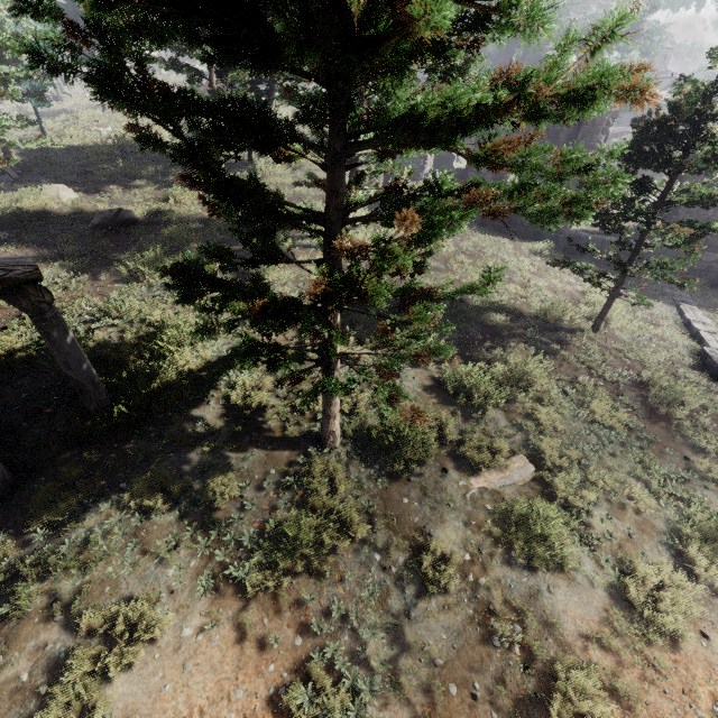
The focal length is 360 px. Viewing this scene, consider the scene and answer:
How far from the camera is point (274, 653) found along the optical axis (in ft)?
16.2

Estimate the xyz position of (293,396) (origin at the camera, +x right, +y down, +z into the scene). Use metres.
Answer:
(-1.59, 0.91, 8.72)

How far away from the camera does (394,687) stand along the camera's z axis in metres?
4.79

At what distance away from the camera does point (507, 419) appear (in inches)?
348

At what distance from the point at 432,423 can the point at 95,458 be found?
6.82 meters

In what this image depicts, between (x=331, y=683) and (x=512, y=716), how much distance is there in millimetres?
2341

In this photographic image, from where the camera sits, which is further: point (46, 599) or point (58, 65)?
point (46, 599)

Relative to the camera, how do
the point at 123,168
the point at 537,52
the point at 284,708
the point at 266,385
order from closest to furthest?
the point at 284,708
the point at 266,385
the point at 123,168
the point at 537,52

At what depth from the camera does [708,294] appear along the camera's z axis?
57.1ft

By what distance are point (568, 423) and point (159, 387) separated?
9882mm

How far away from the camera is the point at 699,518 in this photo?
7.39 meters

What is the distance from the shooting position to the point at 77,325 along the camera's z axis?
32.4 ft

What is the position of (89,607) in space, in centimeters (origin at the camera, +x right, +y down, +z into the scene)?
(-371, 342, 494)

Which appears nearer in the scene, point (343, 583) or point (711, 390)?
point (343, 583)

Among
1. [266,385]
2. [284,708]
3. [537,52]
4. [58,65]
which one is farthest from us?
[537,52]

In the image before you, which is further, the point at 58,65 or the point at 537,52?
the point at 537,52

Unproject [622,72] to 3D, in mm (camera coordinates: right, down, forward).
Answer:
(2153, -2345, 2938)

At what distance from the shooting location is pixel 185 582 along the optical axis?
5.29m

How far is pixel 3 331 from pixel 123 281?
3.67 meters

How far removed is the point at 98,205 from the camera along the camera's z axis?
16.5 meters

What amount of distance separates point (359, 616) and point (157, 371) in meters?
6.60

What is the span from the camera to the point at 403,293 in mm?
5504

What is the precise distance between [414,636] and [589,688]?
2.31 meters
